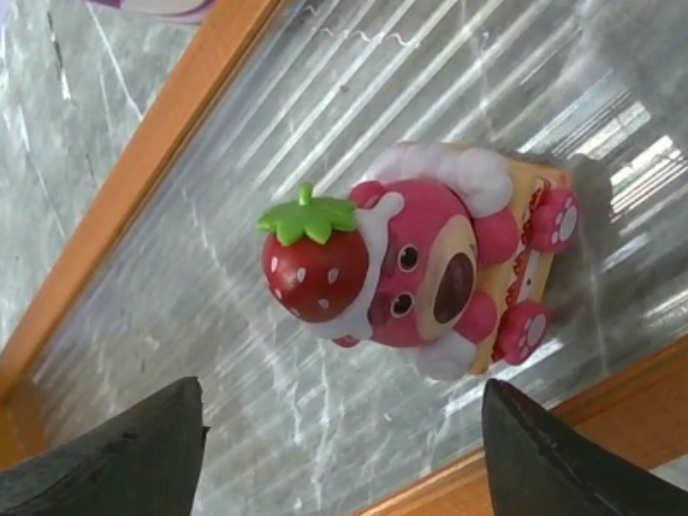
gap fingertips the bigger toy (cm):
3.7
